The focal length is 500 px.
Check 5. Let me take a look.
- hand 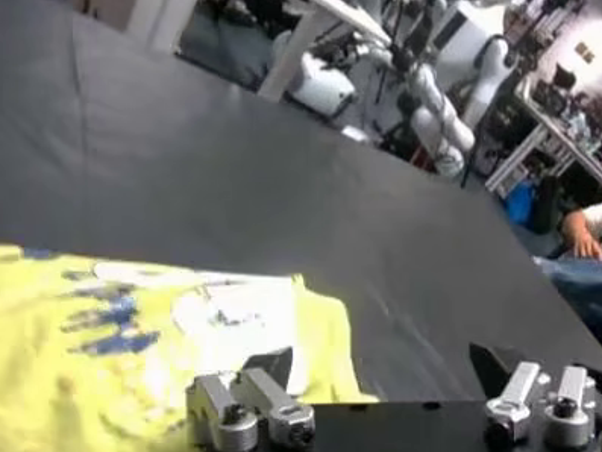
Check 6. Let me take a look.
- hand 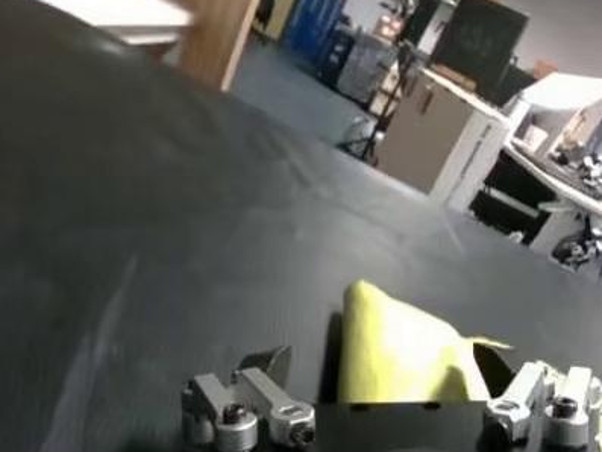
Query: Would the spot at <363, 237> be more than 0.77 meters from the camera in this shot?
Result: no
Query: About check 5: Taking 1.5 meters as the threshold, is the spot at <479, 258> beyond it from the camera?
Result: no
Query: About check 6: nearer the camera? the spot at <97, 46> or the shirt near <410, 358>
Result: shirt near <410, 358>
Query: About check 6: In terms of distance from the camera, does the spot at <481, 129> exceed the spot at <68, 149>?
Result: yes
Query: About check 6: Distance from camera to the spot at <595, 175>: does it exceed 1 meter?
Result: yes
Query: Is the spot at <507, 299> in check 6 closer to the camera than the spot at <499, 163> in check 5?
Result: yes
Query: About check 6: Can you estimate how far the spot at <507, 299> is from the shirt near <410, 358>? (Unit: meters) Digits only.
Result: 0.23
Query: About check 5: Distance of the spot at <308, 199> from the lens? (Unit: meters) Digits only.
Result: 0.49
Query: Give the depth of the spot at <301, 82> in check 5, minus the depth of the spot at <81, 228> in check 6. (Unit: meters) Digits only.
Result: 2.63
